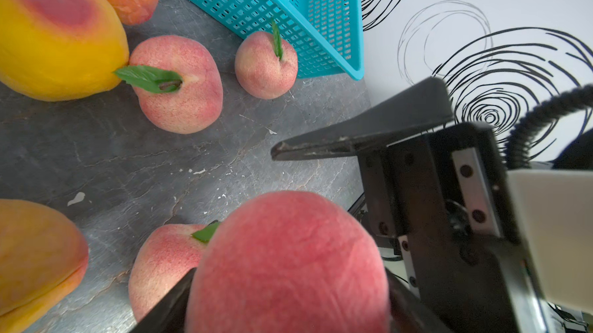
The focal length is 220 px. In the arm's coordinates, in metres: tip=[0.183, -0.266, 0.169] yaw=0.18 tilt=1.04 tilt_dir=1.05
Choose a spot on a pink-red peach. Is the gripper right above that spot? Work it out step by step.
Pink-red peach: at (289, 285)
Spot straight below the gripper: (190, 251)
Gap right in the image ≈ -0.028 m (as if seen from straight overhead; perspective puts the point's pixel right of the landing spot)
Gap up in the image ≈ 0.007 m (as if seen from straight overhead; perspective puts the point's pixel below the landing spot)
Image right, in the arm's axes = (cos(yaw), sin(yaw)) = (cos(0.18), sin(0.18)) = (0.984, 0.179)
Image up, in the arm's axes = (-sin(yaw), cos(yaw)) = (-0.179, 0.984)
Move = gap right · image right + gap up · image up = -0.028 · (0.984, 0.179) + 0.007 · (-0.179, 0.984) = (-0.029, 0.002) m
Target = tip + move = (0.183, -0.266) + (-0.029, 0.002) = (0.154, -0.264) m
Distance to move = √((-0.029)² + 0.002²) = 0.029 m
Lined up (within 0.02 m)? 0.029 ≥ 0.02, so no
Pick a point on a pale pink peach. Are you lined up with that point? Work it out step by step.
Pale pink peach: at (186, 110)
Spot straight below the gripper: (190, 251)
Gap right in the image ≈ -0.009 m
Gap up in the image ≈ 0.100 m
Image right, in the arm's axes = (cos(yaw), sin(yaw)) = (cos(0.18), sin(0.18)) = (0.984, 0.179)
Image up, in the arm's axes = (-sin(yaw), cos(yaw)) = (-0.179, 0.984)
Move = gap right · image right + gap up · image up = -0.009 · (0.984, 0.179) + 0.100 · (-0.179, 0.984) = (-0.027, 0.097) m
Target = tip + move = (0.183, -0.266) + (-0.027, 0.097) = (0.156, -0.169) m
Distance to move = √((-0.027)² + 0.097²) = 0.101 m
Lined up (within 0.02 m)? 0.101 ≥ 0.02, so no
